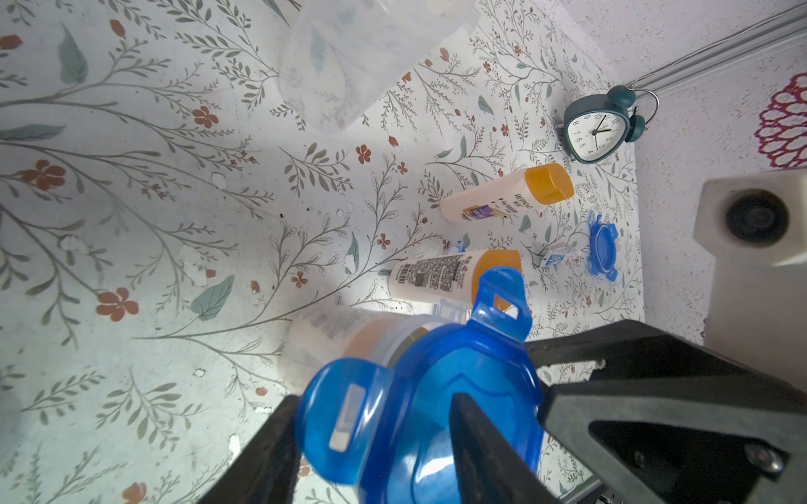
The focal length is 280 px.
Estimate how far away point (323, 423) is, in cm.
8.1
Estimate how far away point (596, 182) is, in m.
0.513
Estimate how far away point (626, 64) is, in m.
0.622
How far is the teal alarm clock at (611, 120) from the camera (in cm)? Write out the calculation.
True size ≈ 8.0 cm
Opposite edges: (597, 94), (623, 141)
Size in pixels = sqrt((623 - 597)^2 + (141 - 94)^2) = 54 px
Depth = focal length * true size / size in pixels = 280 * 8.0 / 54 = 41.5 cm
